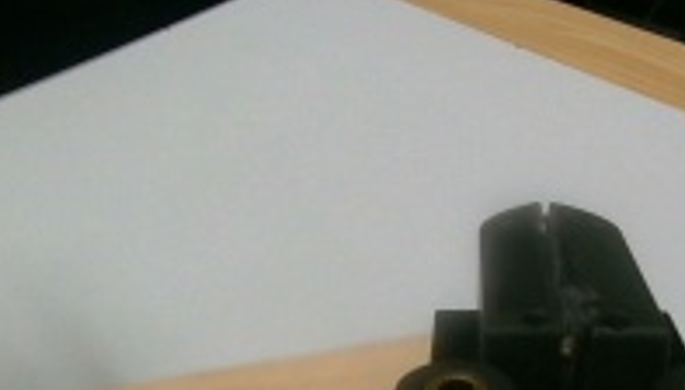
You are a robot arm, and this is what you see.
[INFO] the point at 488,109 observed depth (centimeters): 40.7
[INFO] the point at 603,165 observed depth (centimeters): 35.4
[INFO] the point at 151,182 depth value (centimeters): 40.2
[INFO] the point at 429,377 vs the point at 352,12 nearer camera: point at 429,377
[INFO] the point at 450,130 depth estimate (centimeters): 39.7
